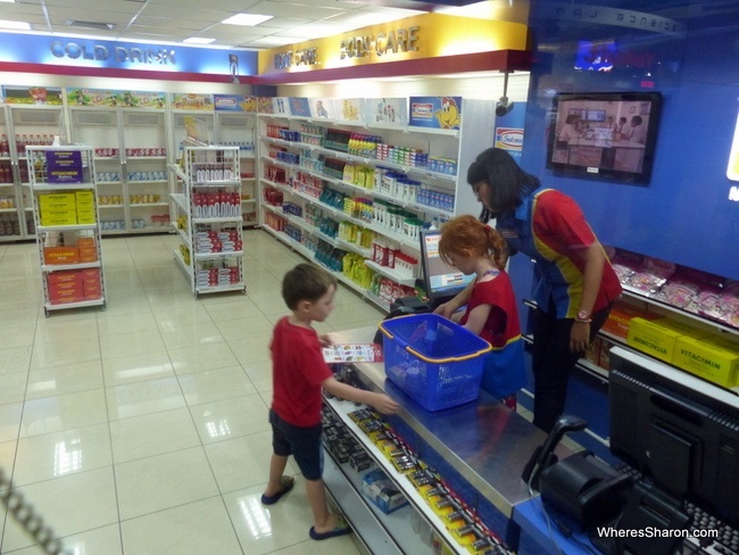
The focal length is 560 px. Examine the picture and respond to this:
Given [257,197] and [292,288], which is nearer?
[292,288]

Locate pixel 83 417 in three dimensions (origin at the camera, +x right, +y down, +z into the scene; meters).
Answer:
(-2.12, 1.04, 4.12)

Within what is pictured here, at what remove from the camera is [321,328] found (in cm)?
599

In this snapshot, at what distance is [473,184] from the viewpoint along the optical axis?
9.85 feet

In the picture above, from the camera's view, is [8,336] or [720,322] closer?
[720,322]

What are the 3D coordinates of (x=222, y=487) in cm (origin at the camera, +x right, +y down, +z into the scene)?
(-90, 128, 339)

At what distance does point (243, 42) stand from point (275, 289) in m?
4.85

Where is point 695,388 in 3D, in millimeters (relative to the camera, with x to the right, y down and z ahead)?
(785, 267, 1339)

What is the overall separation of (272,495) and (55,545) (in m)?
2.43

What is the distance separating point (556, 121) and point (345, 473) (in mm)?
2738

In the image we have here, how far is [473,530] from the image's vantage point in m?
2.11

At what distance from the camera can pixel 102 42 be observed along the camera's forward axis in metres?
9.95

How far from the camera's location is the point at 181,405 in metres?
4.36

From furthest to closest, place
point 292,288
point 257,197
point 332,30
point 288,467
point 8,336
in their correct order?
point 257,197 → point 332,30 → point 8,336 → point 288,467 → point 292,288

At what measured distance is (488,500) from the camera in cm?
211

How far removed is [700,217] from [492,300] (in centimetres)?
137

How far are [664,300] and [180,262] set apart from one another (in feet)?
22.2

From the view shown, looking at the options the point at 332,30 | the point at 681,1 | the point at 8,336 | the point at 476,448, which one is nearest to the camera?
the point at 476,448

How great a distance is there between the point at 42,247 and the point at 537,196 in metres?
5.33

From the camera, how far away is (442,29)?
18.3 ft

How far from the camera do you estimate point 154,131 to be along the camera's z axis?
10.2m

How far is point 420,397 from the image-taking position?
239 cm

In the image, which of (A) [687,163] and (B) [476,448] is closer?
(B) [476,448]
